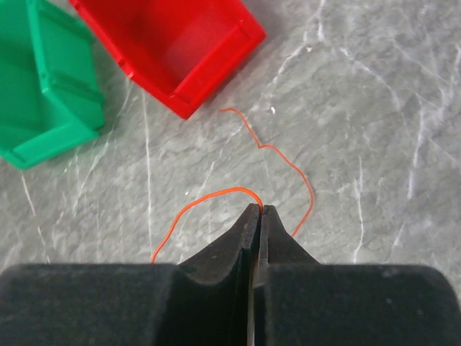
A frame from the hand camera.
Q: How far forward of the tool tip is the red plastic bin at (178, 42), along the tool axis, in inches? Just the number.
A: 10.5
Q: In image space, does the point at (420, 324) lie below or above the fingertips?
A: below
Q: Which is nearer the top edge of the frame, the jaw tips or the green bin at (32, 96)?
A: the green bin at (32, 96)
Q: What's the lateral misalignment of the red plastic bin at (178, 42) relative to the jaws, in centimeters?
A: 10.5 left
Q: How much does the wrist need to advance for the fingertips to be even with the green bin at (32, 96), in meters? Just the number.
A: 0.258
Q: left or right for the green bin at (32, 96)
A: left
